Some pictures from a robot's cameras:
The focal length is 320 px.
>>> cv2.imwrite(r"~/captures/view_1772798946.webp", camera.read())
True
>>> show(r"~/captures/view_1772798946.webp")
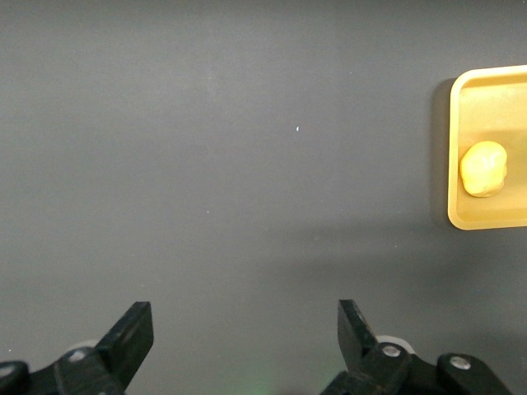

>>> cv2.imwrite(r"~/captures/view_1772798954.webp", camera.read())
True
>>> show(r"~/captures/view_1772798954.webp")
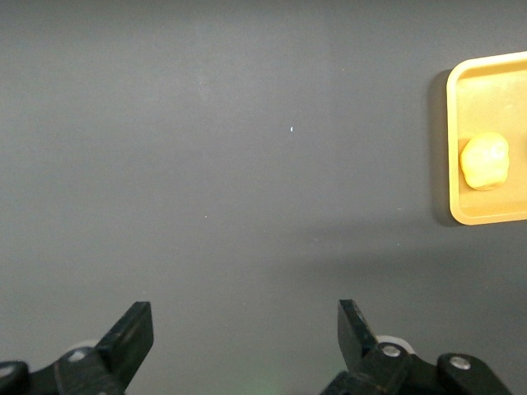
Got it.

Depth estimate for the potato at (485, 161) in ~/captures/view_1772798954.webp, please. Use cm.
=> 49.2
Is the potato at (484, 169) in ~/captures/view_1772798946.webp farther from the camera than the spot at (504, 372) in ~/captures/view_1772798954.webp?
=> no
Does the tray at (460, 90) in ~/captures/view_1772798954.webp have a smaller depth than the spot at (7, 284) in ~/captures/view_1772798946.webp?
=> yes
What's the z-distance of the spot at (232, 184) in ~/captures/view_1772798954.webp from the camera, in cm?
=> 56.6
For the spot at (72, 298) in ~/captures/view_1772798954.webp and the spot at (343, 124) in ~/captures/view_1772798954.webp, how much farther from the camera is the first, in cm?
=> 8.8
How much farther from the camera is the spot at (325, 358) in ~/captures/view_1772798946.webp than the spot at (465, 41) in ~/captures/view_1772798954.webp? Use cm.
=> 12.6
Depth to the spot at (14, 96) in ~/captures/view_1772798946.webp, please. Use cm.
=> 55.6
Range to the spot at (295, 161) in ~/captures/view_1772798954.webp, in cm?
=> 55.3
